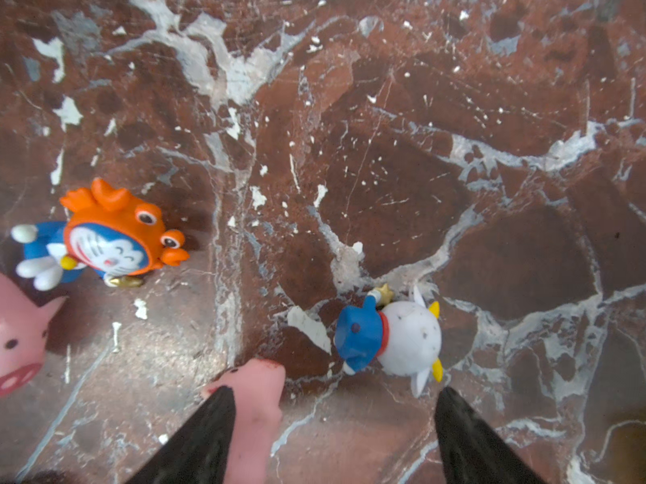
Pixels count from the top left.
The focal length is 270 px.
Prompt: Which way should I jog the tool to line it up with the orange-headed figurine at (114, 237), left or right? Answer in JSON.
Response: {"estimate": "left"}

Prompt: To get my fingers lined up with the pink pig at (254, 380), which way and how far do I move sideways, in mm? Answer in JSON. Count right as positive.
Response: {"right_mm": -32}

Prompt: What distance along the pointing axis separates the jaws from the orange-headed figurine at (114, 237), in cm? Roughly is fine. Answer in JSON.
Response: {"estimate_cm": 2}

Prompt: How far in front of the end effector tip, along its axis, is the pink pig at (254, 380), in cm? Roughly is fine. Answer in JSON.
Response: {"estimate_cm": 2}

